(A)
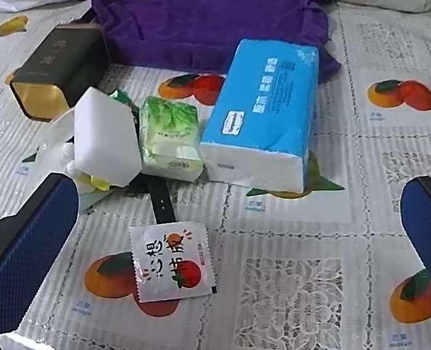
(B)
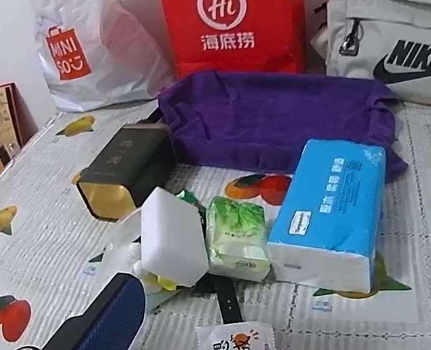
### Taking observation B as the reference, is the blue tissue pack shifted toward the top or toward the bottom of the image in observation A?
toward the top

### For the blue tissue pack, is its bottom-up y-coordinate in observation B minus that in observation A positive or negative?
negative

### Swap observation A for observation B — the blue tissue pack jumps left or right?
right

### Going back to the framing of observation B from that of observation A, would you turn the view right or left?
left

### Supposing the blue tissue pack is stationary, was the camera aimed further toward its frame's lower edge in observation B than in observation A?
no

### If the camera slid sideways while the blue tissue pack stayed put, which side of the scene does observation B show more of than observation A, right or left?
left

